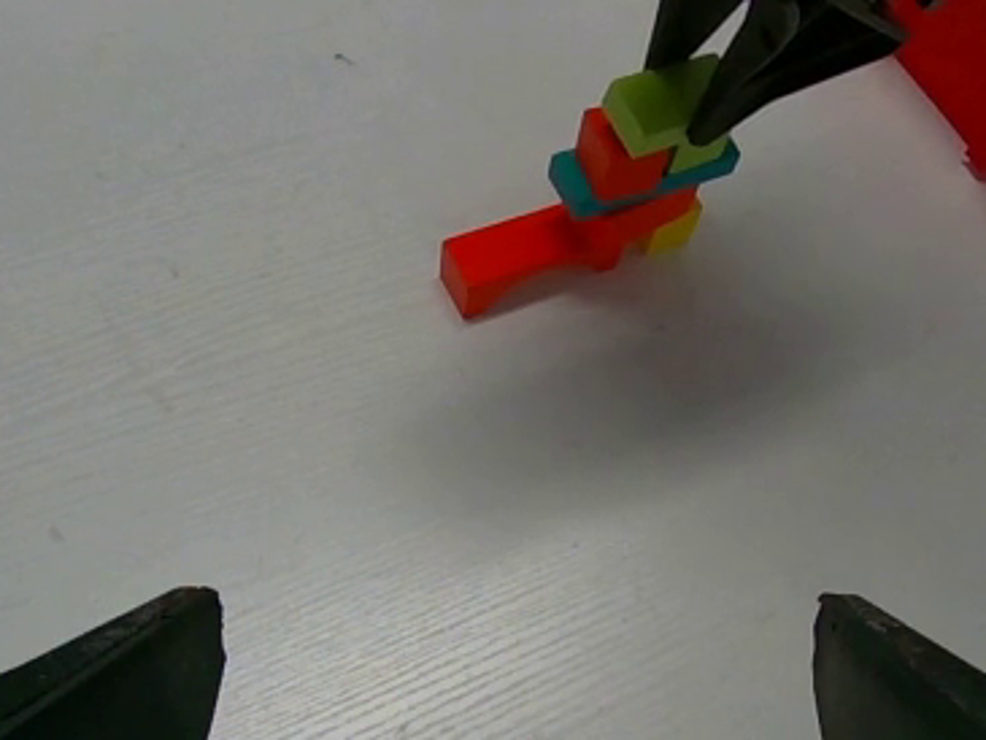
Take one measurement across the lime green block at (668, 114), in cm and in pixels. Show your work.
True span ≈ 2.7 cm
Edge pixels: (657, 70), (676, 144)
Span in pixels = √((676 − 657)² + (144 − 70)²) = 76 px
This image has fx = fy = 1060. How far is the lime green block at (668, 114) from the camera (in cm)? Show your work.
Distance = focal length × true span ÷ span in pixels = 1060 × 2.7 ÷ 76 = 37.7 cm
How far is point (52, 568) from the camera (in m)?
0.379
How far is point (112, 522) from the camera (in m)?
0.389
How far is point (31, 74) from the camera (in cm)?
46.5
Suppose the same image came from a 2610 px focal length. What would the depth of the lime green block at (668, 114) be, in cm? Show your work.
Distance = focal length × true span ÷ span in pixels = 2610 × 2.7 ÷ 76 = 92.7 cm
